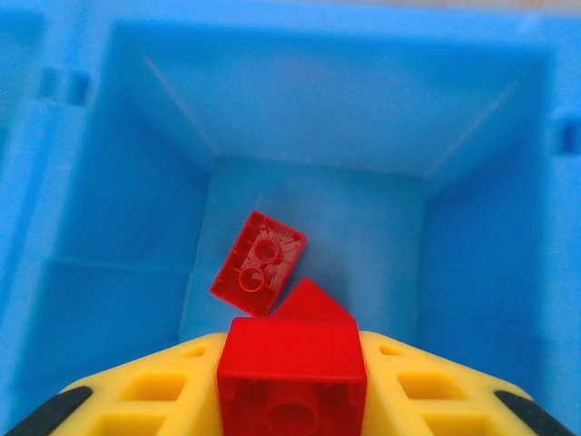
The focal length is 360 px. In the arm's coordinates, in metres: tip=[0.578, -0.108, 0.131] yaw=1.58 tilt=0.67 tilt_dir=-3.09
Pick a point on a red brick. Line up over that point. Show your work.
Red brick: pixel (292, 359)
Going straight down, the gripper lands at: (290, 351)
Gap right in the image ~ 0.001 m
Gap up in the image ~ 0.001 m
Image right, in the arm's axes = (cos(yaw), sin(yaw)) = (cos(1.58), sin(1.58)) = (-0.009, 1.000)
Image up, in the arm's axes = (-sin(yaw), cos(yaw)) = (-1.000, -0.009)
Move = gap right * image right + gap up * image up = 0.001 * (-0.009, 1.000) + 0.001 * (-1.000, -0.009) = (-0.001, 0.001) m
New position = tip + move = (0.578, -0.108) + (-0.001, 0.001) = (0.577, -0.107) m
Distance to move = sqrt((-0.001)**2 + 0.001**2) = 0.001 m
Lined up to begin with (within 0.02 m)? 0.001 < 0.02, so yes
